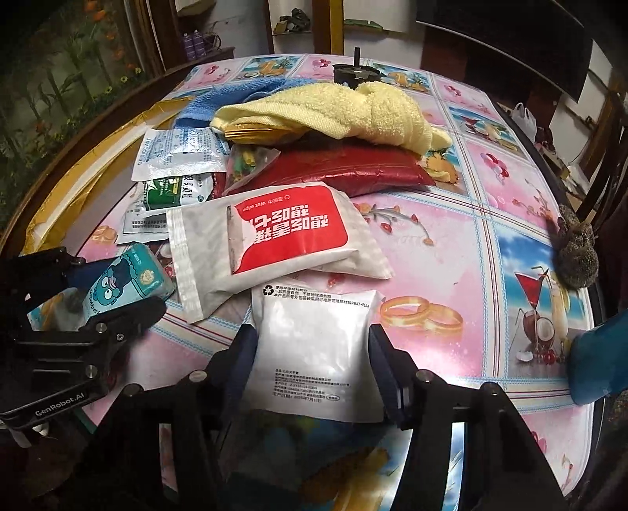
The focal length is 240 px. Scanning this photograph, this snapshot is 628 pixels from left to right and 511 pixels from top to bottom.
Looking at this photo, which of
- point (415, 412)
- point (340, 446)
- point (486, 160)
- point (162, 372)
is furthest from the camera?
point (486, 160)

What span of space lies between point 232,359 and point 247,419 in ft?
0.140

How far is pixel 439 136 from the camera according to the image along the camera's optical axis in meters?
0.194

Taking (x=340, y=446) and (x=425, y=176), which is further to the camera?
(x=425, y=176)

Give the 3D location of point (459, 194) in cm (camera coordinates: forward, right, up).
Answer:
(17.8, 13.1, 6.3)

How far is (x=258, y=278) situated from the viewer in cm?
11.9

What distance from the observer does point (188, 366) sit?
0.383 ft

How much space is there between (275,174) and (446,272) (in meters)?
0.131

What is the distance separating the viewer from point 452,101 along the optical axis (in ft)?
1.025

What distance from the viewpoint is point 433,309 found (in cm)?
12.9

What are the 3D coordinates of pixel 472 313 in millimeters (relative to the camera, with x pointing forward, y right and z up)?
(125, 100, -29)

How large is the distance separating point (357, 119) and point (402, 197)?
0.229 ft

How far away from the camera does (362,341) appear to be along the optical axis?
0.375 ft

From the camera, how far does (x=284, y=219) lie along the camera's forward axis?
0.122m

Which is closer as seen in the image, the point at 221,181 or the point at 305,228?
the point at 305,228

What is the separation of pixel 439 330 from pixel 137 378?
185mm

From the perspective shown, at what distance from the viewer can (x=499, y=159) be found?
0.213 m
